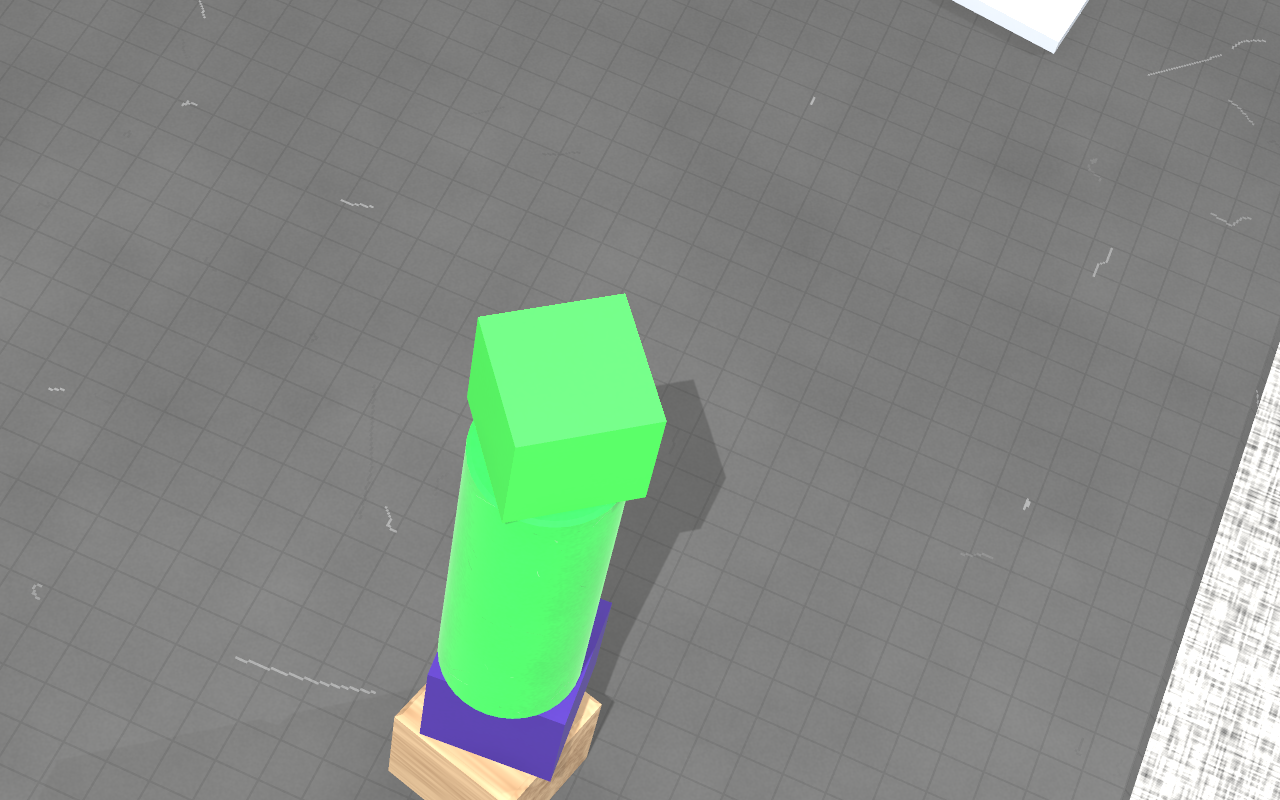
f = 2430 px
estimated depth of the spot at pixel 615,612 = 558 mm
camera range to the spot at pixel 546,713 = 477 mm
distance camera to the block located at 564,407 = 390 mm
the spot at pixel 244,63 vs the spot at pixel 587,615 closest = the spot at pixel 587,615
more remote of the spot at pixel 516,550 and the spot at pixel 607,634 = the spot at pixel 607,634
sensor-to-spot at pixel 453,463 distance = 572 mm
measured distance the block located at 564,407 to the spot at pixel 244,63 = 268 mm
